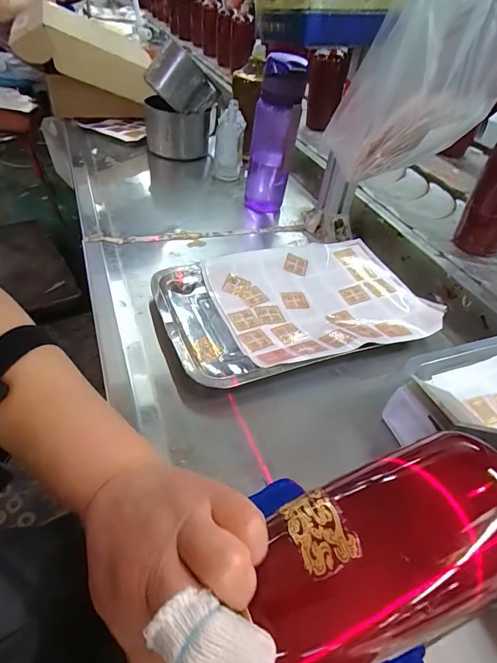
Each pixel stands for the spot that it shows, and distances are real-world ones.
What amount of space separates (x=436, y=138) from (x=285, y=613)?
0.476m

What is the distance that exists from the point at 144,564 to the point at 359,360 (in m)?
0.335

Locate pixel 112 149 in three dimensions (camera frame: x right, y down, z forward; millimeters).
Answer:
(-300, -399, 850)

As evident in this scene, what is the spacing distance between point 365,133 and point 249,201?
0.914 ft

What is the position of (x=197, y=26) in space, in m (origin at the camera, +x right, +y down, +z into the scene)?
(-0.193, -1.149, 1.458)

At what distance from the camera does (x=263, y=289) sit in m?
0.526

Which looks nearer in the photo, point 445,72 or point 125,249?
point 445,72

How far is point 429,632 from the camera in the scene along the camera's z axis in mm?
191

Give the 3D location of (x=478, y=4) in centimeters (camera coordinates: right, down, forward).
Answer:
(20.2, -28.7, 34.0)

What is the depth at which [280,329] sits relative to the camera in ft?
1.557

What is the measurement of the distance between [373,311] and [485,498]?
1.053 feet

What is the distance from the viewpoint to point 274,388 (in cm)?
41.2

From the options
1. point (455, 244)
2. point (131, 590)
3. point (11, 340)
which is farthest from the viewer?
point (455, 244)

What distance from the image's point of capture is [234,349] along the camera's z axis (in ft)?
1.436

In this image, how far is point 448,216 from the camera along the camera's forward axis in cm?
70.4

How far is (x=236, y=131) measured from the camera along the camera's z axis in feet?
2.462

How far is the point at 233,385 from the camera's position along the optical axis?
0.379 metres

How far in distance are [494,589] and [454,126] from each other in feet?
1.442

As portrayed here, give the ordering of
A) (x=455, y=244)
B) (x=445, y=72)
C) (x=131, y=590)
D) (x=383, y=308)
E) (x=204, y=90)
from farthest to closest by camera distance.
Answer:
1. (x=204, y=90)
2. (x=455, y=244)
3. (x=383, y=308)
4. (x=445, y=72)
5. (x=131, y=590)

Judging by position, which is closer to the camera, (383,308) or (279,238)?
(383,308)

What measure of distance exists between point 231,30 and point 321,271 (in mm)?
1084

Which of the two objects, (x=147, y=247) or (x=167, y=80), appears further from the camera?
(x=167, y=80)

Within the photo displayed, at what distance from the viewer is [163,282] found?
492 millimetres
